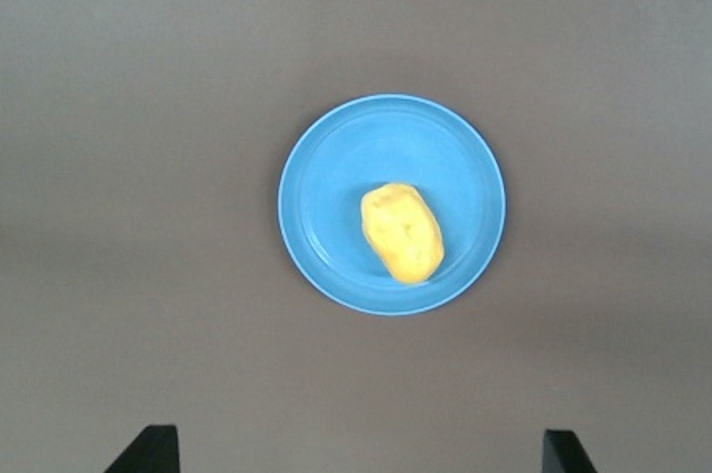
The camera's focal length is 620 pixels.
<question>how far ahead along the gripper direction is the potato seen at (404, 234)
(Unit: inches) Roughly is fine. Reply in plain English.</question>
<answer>For the fingertips to be even with the potato seen at (404, 234), the arm must advance 14 inches.</answer>
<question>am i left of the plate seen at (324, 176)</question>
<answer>no</answer>
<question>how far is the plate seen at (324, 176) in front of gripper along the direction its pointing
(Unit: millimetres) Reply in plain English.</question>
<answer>Moving straight along its axis, the tool tip reaches the level of the plate seen at (324, 176) after 397 millimetres.</answer>
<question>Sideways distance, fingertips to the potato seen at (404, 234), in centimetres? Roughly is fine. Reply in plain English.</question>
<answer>The off-center distance of the potato seen at (404, 234) from the gripper centerline is 1 centimetre right.</answer>
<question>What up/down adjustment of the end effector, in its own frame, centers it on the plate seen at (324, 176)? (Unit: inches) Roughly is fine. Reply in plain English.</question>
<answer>The up/down offset of the plate seen at (324, 176) from the tool axis, in the gripper's frame, is 2 inches up.</answer>
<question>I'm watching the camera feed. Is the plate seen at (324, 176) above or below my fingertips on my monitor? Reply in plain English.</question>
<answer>In the photo, the plate seen at (324, 176) is above the fingertips.</answer>
